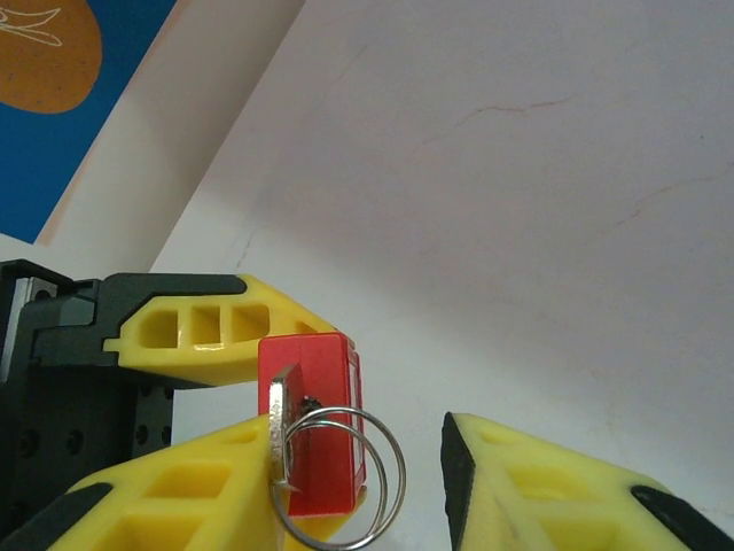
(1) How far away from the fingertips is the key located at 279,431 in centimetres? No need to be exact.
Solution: about 2 cm
